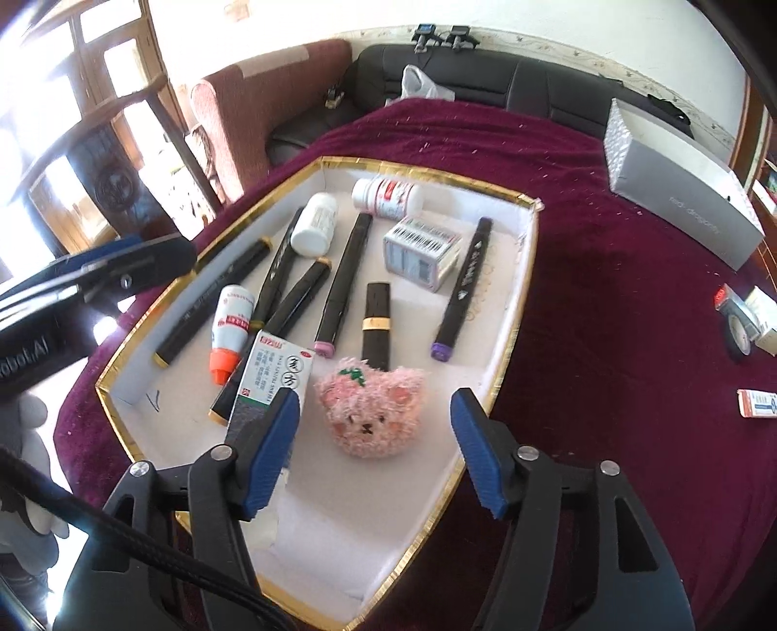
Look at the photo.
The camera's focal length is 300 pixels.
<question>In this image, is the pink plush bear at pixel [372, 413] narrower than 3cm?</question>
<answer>No.</answer>
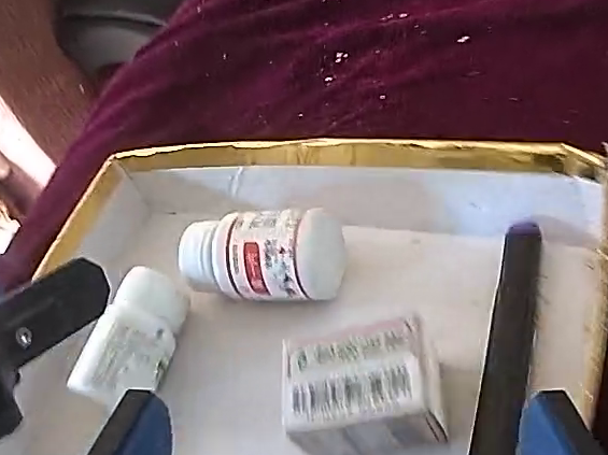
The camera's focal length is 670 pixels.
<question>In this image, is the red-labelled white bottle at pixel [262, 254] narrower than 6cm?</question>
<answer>Yes.</answer>
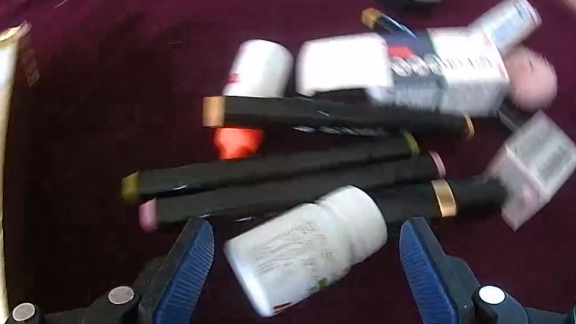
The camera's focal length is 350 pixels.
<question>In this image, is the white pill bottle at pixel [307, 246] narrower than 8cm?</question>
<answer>Yes.</answer>
